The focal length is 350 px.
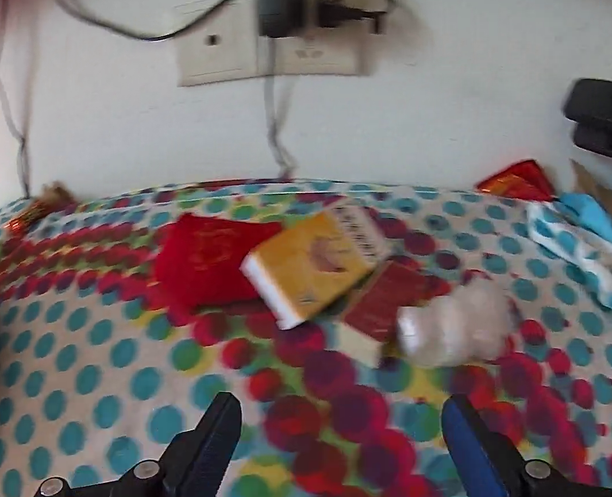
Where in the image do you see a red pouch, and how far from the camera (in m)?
(210, 256), 0.226 m

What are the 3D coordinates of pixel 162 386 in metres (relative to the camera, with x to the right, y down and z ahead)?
(-0.092, 0.082, 0.196)

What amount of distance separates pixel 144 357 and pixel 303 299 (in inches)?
4.57

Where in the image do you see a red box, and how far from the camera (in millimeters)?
(383, 308), 195 millimeters

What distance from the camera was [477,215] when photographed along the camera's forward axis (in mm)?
311

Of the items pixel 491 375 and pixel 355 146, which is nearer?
pixel 491 375

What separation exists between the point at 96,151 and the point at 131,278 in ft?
0.649

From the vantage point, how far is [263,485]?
147mm

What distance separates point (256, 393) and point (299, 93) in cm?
26.0

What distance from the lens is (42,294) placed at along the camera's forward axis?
27.1 cm

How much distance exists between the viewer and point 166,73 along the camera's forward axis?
0.989 feet

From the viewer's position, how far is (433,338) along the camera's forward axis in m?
0.178

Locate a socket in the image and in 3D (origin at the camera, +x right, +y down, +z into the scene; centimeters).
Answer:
(273, 55), at (-3.2, -17.3, 28.1)

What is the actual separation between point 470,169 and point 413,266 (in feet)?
0.500

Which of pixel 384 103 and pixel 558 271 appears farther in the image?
pixel 384 103

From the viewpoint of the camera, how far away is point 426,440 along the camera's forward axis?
6.24 inches

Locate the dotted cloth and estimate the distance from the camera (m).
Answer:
[170, 377], 0.200 m

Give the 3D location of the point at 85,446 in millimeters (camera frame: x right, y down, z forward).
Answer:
(-141, 113, 162)

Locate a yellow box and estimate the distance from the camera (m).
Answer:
[314, 268], 0.215 m

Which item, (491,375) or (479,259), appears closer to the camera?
(491,375)

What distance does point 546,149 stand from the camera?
0.302m

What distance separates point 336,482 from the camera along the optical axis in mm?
146
